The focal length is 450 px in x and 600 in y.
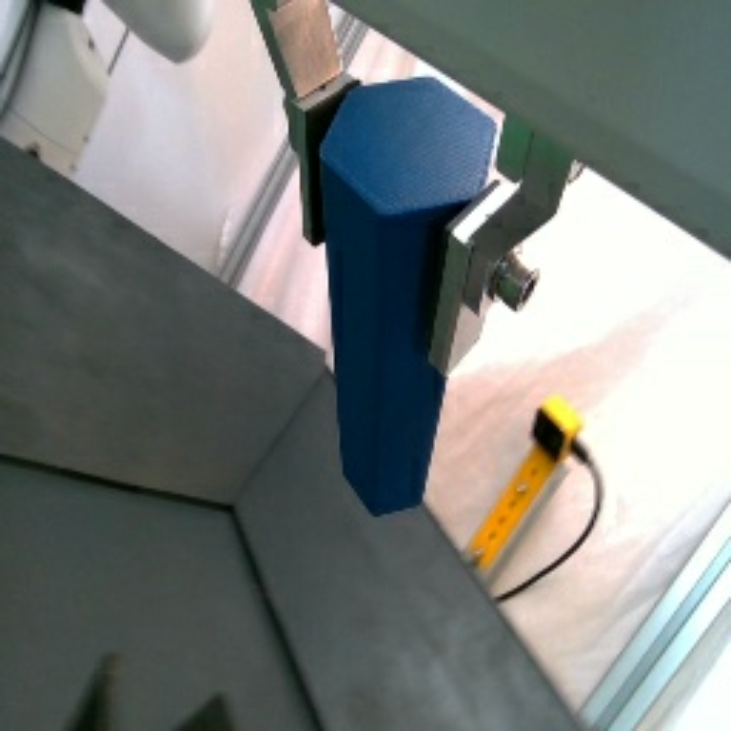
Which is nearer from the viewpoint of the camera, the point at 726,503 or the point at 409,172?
the point at 409,172

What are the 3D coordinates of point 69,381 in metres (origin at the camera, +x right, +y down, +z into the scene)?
(-0.271, 0.009, 0.418)

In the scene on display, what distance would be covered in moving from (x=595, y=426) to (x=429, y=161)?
517mm

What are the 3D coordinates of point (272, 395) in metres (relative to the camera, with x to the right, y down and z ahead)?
(-0.115, 0.028, 0.614)

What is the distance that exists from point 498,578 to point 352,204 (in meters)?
0.54

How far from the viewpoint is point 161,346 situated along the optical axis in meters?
0.49

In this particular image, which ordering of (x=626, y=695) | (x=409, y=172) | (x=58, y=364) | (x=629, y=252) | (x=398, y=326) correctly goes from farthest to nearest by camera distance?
1. (x=629, y=252)
2. (x=626, y=695)
3. (x=58, y=364)
4. (x=398, y=326)
5. (x=409, y=172)

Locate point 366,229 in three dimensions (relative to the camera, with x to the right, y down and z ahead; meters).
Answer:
(0.003, -0.028, 0.119)

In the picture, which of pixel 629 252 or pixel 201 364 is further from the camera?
pixel 629 252

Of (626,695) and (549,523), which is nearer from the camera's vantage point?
(626,695)

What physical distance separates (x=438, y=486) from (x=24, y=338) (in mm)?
502

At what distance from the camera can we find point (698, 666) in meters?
0.42

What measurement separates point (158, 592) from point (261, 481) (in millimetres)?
190

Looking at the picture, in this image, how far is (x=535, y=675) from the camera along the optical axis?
1.430ft

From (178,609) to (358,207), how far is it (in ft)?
1.25

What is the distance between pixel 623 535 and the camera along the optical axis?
506 mm

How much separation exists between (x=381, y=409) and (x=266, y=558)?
1.290ft

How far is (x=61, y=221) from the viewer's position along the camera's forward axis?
1.393 ft

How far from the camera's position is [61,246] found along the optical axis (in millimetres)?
422

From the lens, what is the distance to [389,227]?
0.374ft

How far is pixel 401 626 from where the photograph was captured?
1.519 ft

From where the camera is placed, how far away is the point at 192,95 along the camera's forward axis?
3.181 ft

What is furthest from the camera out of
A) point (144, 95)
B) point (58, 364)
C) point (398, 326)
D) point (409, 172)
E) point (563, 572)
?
point (144, 95)
